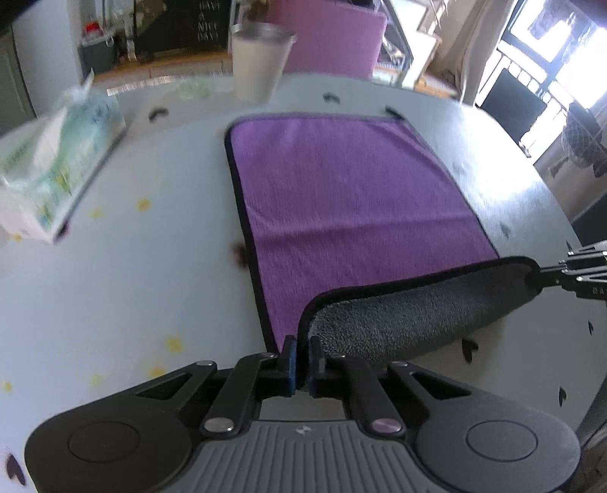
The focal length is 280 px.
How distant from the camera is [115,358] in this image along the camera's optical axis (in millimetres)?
172

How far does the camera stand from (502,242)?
0.319m

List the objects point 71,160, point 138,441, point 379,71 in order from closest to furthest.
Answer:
point 138,441 → point 71,160 → point 379,71

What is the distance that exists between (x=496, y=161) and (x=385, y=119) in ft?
0.855

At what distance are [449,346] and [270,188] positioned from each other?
22.7 cm

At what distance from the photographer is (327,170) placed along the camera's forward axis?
0.290 m

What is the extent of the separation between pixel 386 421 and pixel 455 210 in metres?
0.328

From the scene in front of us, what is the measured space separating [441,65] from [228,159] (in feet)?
10.506

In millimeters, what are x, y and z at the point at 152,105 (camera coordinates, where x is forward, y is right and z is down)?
(301, -209, -239)

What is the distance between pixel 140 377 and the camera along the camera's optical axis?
0.562ft

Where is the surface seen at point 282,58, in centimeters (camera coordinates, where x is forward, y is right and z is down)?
(27.8, -2.6, -27.4)

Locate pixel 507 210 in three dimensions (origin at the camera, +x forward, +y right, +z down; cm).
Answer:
(35.8, 32.8, -10.7)

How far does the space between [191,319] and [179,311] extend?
0.46 inches

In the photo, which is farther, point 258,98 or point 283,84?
point 283,84

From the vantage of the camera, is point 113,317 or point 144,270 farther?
point 144,270

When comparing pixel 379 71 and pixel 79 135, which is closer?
pixel 79 135

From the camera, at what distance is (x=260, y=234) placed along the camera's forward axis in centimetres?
23.8

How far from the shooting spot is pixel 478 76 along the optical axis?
1805 millimetres

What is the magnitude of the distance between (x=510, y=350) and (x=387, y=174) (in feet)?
0.823

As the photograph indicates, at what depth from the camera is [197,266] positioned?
21.8cm

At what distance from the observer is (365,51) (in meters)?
1.366

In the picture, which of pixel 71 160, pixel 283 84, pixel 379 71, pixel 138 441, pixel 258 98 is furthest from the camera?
pixel 379 71

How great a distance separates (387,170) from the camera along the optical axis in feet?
1.029
